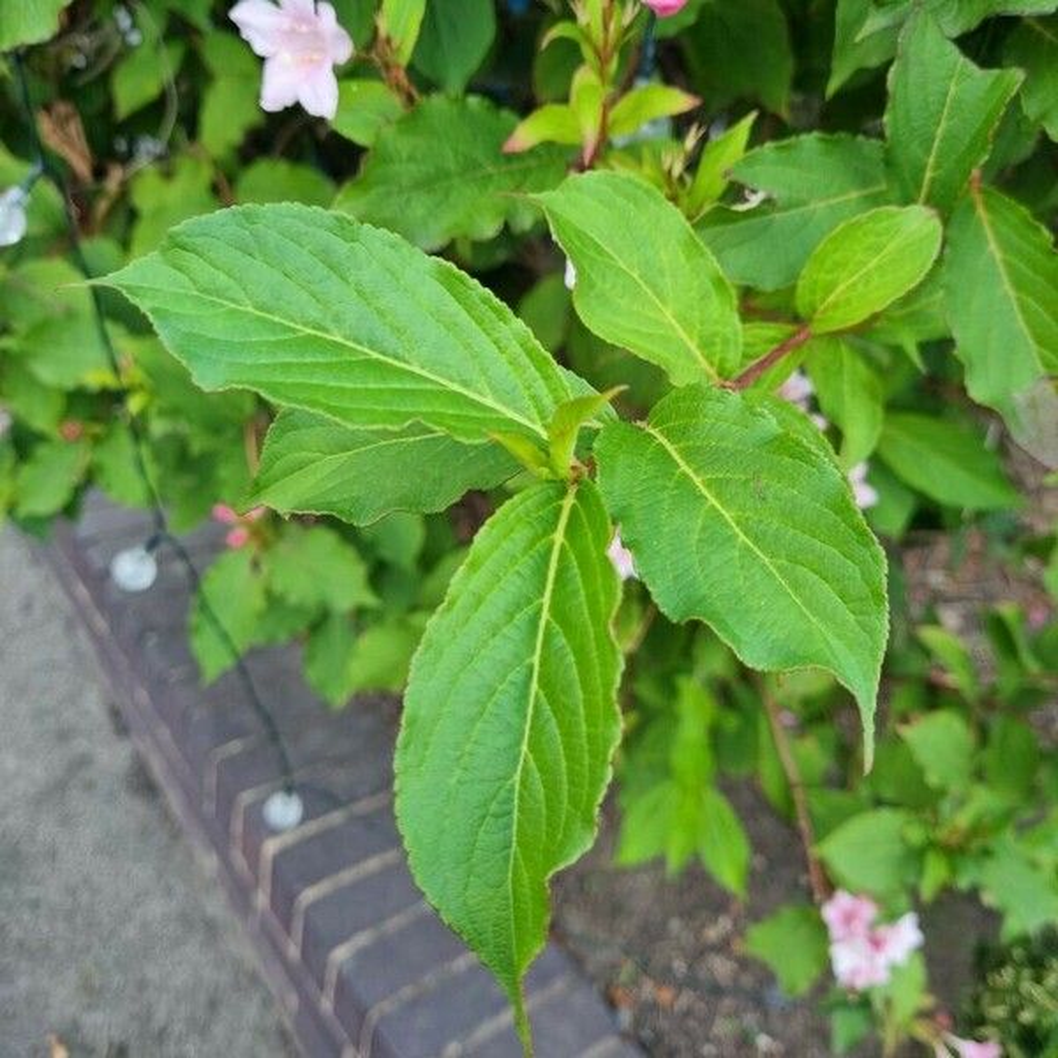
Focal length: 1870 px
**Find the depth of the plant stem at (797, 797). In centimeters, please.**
That's 69.3cm.

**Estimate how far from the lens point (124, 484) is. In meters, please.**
About 0.653m from the camera.

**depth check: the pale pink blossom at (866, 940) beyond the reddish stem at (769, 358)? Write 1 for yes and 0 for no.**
1

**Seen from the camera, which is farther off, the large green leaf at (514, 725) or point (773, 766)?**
Probably point (773, 766).

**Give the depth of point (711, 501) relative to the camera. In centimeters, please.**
That's 36.6cm.

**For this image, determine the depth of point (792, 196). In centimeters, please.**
The camera is 44.5cm from point (792, 196).

